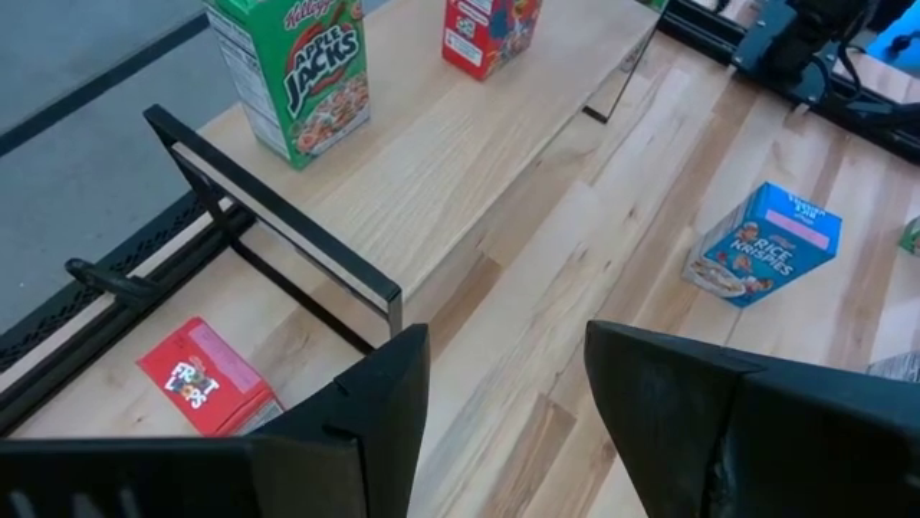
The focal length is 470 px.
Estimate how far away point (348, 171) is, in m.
0.32
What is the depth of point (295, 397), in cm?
39.1
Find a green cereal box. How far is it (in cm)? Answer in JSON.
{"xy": [292, 42], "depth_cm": 24.3}
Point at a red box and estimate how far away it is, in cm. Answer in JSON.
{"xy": [206, 379], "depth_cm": 27.3}
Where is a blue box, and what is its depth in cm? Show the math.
Location: (774, 239)
Edge pixels: (715, 293), (814, 206)
Apparent size = √((814 - 715)² + (293 - 206)²) = 132 px
Actual size ≈ 12.3 cm
Depth = focal length × actual size / apparent size = 470 × 12.3 / 132 = 43.8 cm
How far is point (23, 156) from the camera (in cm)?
138.4
